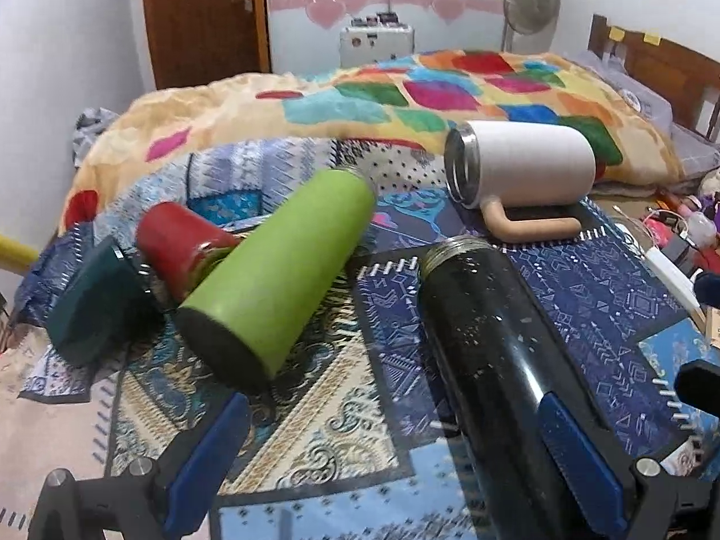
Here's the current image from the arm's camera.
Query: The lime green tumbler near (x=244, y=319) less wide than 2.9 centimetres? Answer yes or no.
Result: no
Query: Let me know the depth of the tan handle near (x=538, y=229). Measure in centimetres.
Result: 28.2 centimetres
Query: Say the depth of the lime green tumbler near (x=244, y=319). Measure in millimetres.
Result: 155 millimetres
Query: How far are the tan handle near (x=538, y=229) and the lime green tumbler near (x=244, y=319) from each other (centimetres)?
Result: 24.3 centimetres
